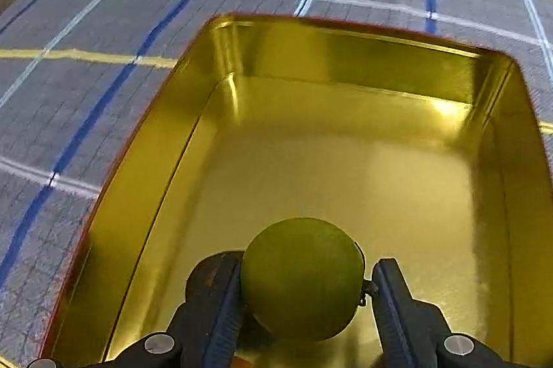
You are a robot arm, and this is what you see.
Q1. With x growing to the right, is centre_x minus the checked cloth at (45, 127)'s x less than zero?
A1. No.

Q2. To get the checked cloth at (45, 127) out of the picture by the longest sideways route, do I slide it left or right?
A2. Right.

